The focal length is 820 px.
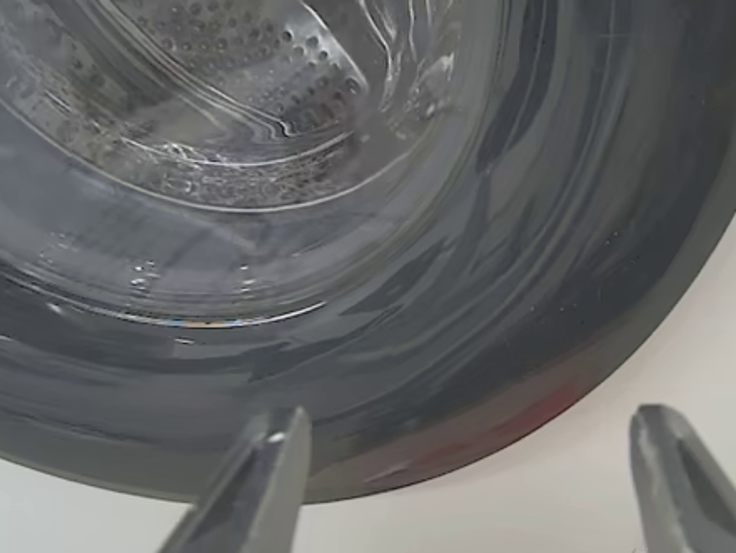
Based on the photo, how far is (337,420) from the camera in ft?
1.339

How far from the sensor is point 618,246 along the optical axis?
35.4 centimetres

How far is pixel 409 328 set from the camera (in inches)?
15.60

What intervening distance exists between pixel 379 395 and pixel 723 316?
17.6 centimetres

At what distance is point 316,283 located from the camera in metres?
0.413

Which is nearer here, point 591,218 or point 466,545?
point 591,218

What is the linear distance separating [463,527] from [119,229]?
0.820ft

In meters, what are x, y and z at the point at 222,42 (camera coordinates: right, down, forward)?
(-0.064, -0.104, 0.410)

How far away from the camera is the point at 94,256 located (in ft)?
1.439

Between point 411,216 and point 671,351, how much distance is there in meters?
0.149

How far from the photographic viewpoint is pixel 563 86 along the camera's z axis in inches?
13.48

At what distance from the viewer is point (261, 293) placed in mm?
421

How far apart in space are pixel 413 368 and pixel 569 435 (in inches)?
4.18

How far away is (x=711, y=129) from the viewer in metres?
0.321

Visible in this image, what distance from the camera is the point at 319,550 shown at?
504 millimetres

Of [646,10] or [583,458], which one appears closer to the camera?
[646,10]

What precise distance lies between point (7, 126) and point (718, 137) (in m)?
0.327

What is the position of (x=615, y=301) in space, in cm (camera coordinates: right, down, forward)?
(11.1, 1.0, 36.4)

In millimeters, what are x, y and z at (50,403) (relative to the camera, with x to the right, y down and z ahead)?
(-159, 66, 441)

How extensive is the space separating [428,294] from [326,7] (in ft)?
0.436
